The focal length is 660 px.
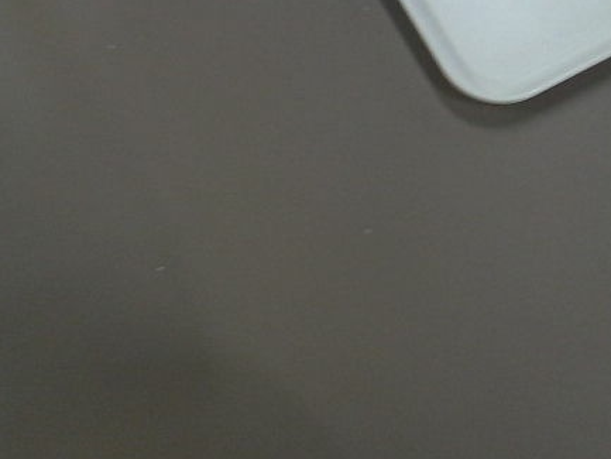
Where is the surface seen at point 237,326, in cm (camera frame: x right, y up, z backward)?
(-3.1, -4.5, -30.6)

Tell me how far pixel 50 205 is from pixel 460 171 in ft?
0.668

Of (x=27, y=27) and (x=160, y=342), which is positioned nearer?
(x=160, y=342)

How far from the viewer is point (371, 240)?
0.304 meters

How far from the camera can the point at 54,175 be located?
1.105 feet

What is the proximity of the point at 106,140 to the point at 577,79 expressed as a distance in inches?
9.23

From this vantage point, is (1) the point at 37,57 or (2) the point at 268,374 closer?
(2) the point at 268,374

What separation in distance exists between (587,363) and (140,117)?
0.241 m

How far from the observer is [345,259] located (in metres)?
0.305

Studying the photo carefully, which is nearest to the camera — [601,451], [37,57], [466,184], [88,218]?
[601,451]

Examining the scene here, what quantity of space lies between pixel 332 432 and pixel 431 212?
107 mm

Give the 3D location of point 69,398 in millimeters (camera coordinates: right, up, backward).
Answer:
(-109, -78, -312)

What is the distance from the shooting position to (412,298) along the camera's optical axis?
0.296 metres

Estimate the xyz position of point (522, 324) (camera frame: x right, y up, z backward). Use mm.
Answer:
(94, -41, -285)

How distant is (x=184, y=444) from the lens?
11.85 inches

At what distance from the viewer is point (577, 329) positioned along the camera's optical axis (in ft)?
0.919

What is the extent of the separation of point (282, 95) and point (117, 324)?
13.6 centimetres

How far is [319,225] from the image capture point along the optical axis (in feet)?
1.018

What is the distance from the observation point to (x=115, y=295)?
0.318 metres

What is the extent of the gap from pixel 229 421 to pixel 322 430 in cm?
4.2

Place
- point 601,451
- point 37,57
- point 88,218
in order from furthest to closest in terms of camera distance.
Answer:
point 37,57, point 88,218, point 601,451

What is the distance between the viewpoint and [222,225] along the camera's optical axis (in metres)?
0.317

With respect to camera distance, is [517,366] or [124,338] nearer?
[517,366]
